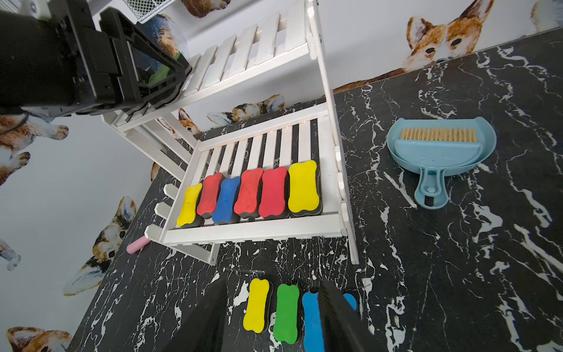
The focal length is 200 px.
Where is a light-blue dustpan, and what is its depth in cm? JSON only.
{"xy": [486, 136], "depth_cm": 32.1}
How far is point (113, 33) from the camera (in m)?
0.172
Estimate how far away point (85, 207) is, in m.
0.598
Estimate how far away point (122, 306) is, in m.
0.473
